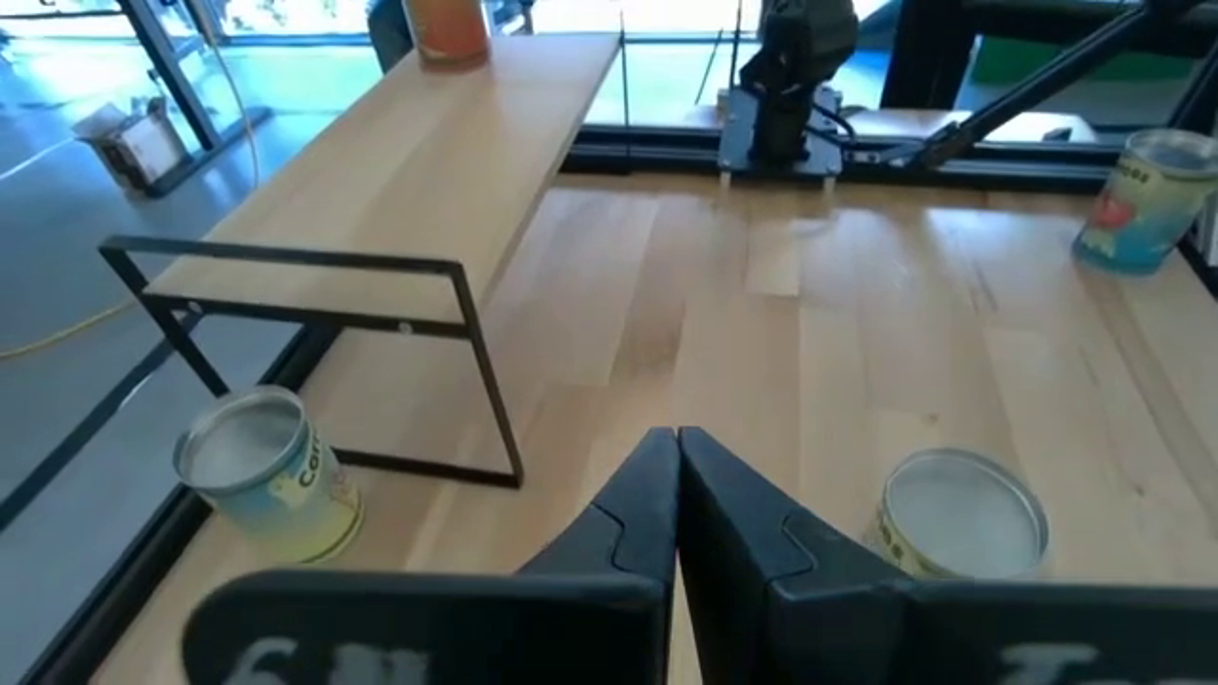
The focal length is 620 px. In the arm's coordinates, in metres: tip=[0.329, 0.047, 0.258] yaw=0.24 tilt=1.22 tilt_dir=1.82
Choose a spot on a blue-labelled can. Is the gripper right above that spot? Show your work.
Blue-labelled can: at (255, 463)
Spot straight below the gripper: below the picture
Gap right in the picture ≈ -0.210 m
Gap up in the picture ≈ 0.143 m
Picture right, in the arm's axes = (cos(yaw), sin(yaw)) = (cos(0.24), sin(0.24)) = (0.971, 0.238)
Picture up, in the arm's axes = (-sin(yaw), cos(yaw)) = (-0.238, 0.971)
Move = gap right × picture right + gap up × picture up = -0.210 × (0.971, 0.238) + 0.143 × (-0.238, 0.971) = (-0.238, 0.089) m
New position = tip + move = (0.329, 0.047) + (-0.238, 0.089) = (0.091, 0.136) m
Distance to move = √((-0.238)² + 0.089²) = 0.254 m
Lined up (within 0.02 m)? 0.254 ≥ 0.02, so no
